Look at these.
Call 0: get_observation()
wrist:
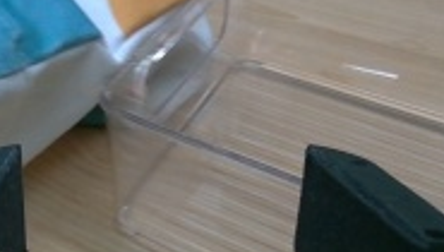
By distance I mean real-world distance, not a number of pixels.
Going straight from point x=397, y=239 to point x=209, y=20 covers 20.2 cm.
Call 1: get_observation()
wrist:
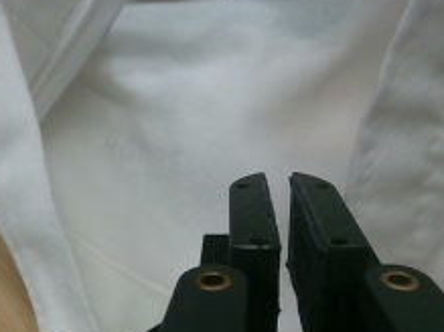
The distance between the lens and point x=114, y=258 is 15.4 cm.
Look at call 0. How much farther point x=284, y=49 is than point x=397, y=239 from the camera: 27.9 cm.
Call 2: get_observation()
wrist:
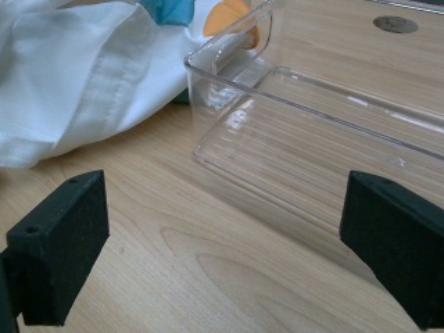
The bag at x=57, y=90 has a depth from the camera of 24.0 cm.
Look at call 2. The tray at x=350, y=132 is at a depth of 13.7 cm.
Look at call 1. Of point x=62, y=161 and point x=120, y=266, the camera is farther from point x=62, y=161.
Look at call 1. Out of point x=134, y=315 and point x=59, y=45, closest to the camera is point x=134, y=315.
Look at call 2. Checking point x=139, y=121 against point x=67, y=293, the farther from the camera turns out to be point x=139, y=121.
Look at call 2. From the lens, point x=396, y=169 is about 14.0 cm away.
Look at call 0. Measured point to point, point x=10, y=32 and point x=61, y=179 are 12.1 cm apart.
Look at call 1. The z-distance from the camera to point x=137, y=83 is 19.2 cm.
